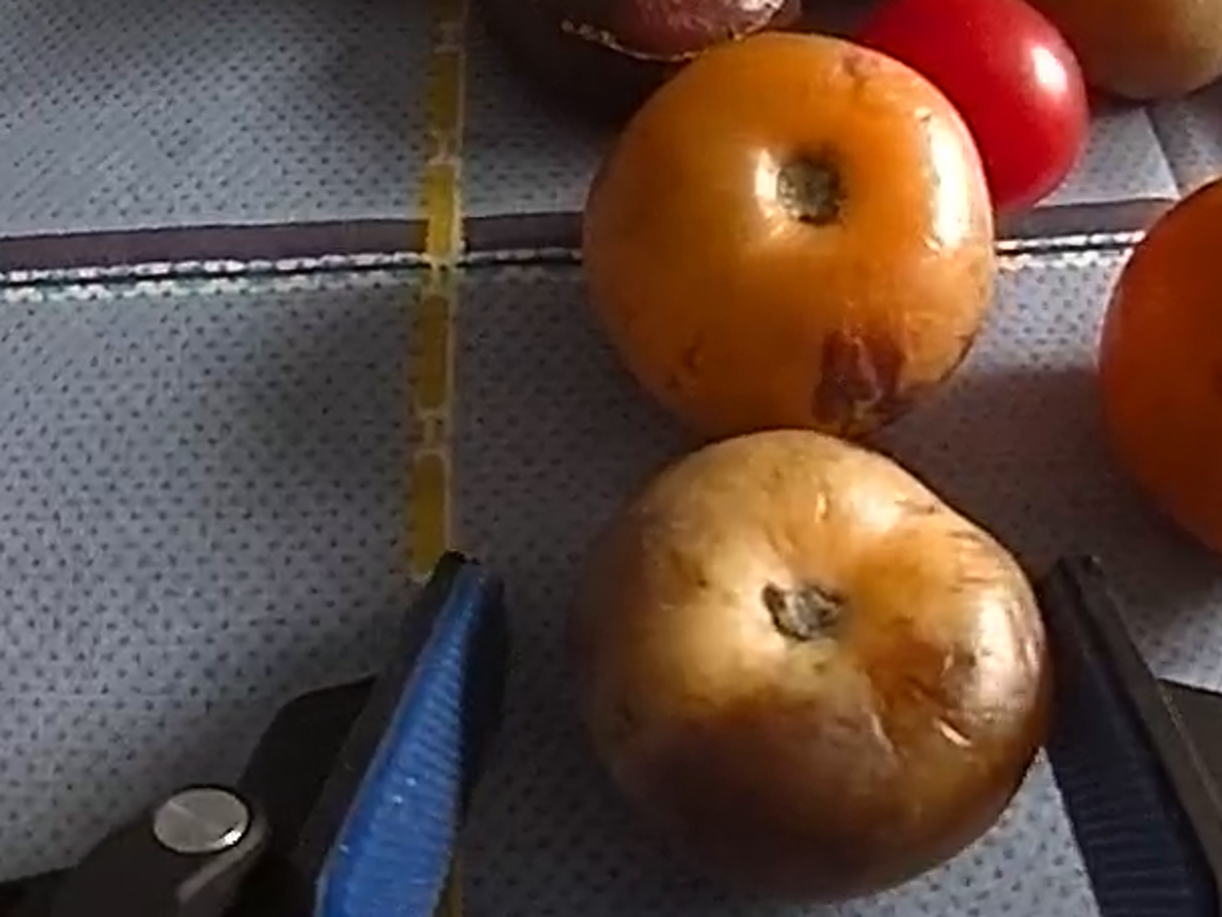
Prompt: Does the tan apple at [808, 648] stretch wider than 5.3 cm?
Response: no

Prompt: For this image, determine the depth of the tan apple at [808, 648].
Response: 9.9 cm

